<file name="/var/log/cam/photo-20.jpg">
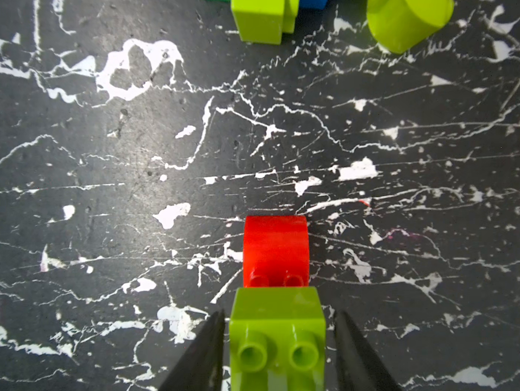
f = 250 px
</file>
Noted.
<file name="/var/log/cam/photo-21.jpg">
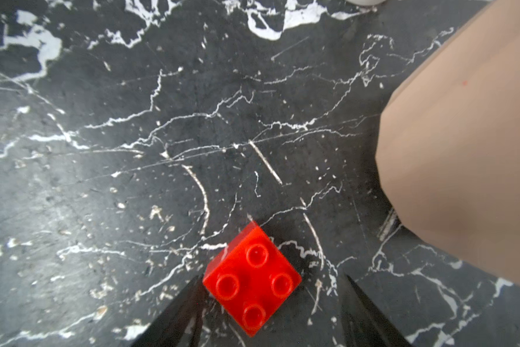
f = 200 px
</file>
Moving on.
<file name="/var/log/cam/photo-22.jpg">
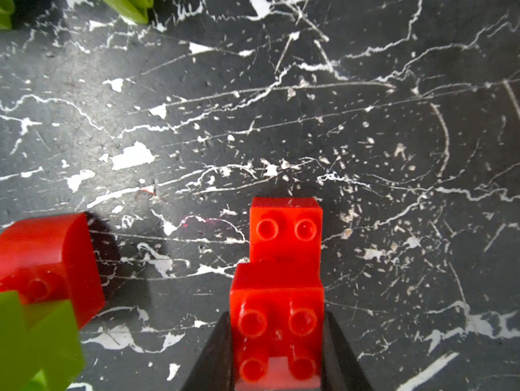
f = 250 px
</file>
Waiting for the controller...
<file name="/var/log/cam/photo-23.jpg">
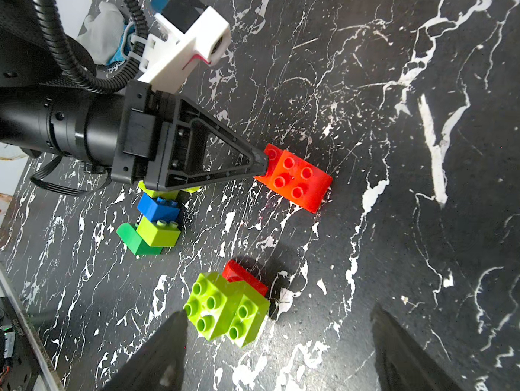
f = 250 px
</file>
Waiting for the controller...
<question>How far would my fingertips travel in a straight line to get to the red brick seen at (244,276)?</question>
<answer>13.6 cm</answer>
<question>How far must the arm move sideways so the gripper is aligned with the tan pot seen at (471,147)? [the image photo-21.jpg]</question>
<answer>6.5 cm right</answer>
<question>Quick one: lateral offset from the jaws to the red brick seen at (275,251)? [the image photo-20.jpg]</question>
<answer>0.3 cm left</answer>
